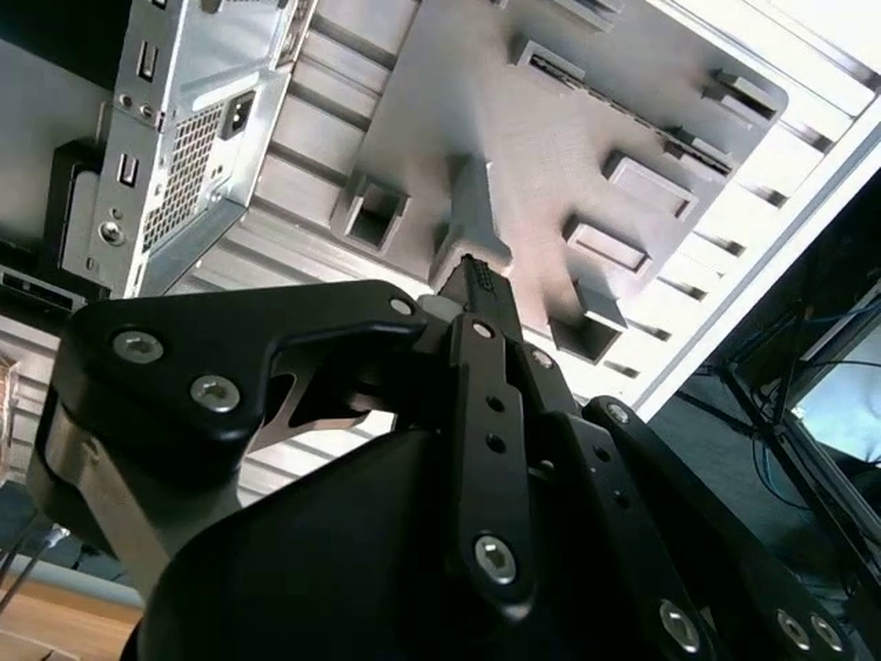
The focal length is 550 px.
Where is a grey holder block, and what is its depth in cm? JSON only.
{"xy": [640, 182], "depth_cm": 33.5}
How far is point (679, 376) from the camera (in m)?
0.431
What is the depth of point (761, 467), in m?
1.498
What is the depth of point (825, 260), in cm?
117.6
